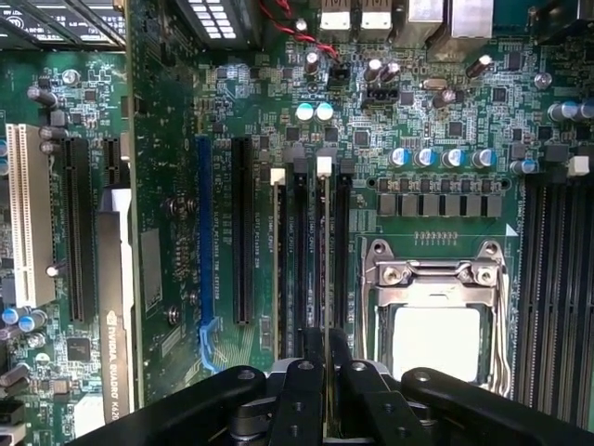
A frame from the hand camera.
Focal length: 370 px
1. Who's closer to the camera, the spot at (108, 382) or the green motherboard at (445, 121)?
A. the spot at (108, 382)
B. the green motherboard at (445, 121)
A
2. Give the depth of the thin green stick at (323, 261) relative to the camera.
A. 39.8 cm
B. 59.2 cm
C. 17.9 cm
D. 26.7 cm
C
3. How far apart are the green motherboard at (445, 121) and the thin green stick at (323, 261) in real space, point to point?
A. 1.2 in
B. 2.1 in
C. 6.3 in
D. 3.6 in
D
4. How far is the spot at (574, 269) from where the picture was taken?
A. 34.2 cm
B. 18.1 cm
B
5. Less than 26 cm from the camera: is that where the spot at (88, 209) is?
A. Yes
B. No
A
